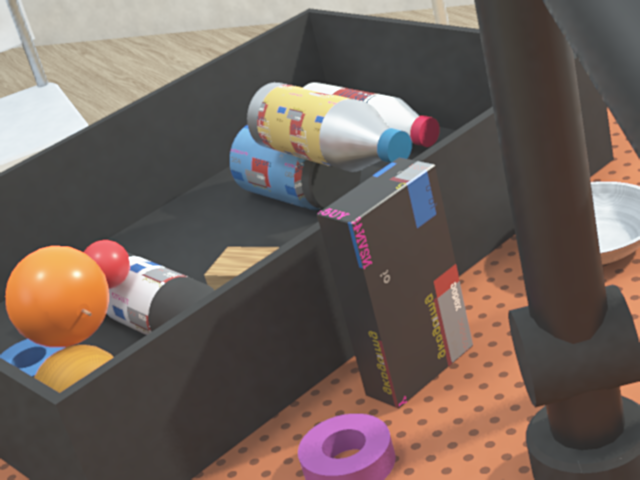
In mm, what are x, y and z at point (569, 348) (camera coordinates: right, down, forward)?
(149, 65, 731)

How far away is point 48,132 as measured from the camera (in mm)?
2678

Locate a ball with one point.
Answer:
[110, 261]

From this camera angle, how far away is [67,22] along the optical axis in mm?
4787

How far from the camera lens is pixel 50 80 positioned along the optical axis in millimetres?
4481

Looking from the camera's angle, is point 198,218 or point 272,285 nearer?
point 272,285

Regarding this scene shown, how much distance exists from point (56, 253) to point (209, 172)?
16.55 inches

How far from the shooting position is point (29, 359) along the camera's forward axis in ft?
3.54

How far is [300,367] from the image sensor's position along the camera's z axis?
946mm

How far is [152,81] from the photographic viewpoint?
4.21 metres

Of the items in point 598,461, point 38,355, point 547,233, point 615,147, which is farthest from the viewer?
point 615,147

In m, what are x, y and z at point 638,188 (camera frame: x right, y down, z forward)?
(0.273, -0.044, 1.049)

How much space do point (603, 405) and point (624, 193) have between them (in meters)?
0.35

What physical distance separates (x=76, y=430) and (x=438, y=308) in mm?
282

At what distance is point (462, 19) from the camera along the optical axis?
4.02 meters

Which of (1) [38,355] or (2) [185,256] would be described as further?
(2) [185,256]

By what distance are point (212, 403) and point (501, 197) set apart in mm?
332

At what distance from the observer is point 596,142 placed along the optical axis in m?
1.14
